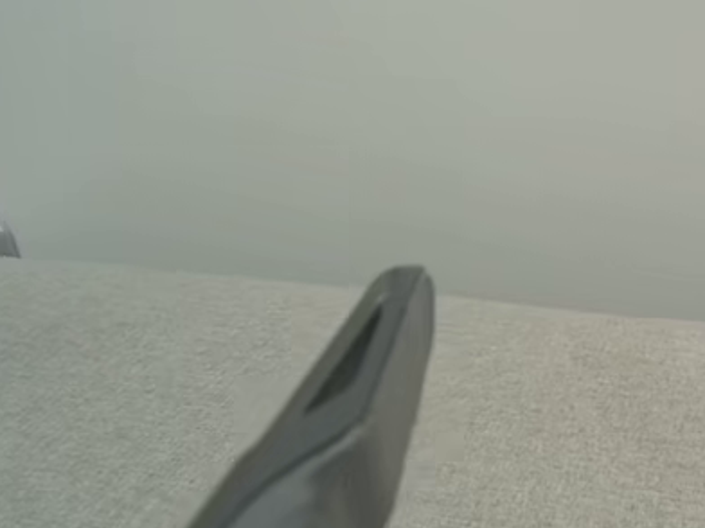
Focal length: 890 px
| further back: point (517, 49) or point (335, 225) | point (335, 225) |
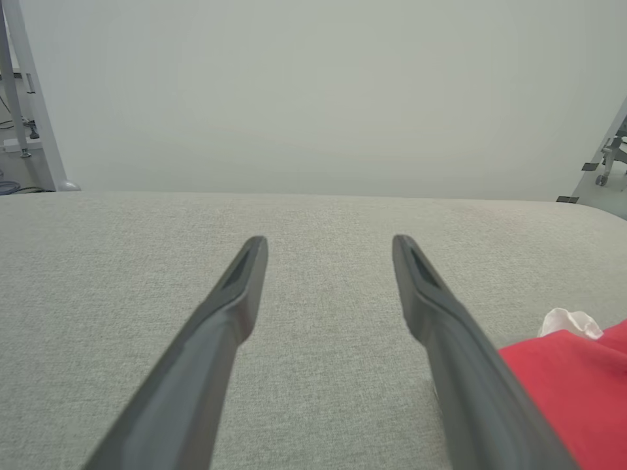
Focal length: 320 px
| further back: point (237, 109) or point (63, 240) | point (237, 109) |
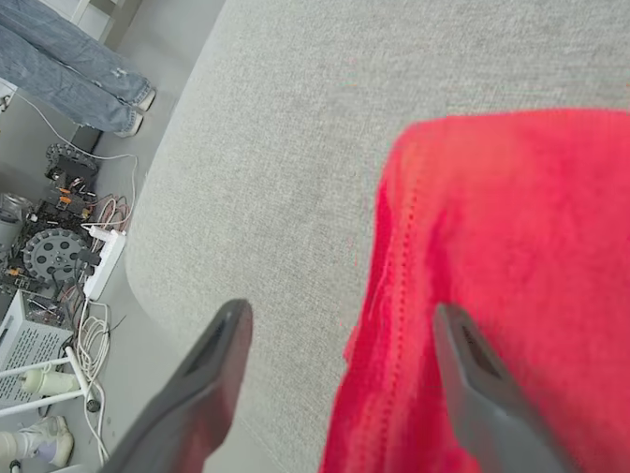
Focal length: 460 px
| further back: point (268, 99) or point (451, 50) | point (268, 99) |
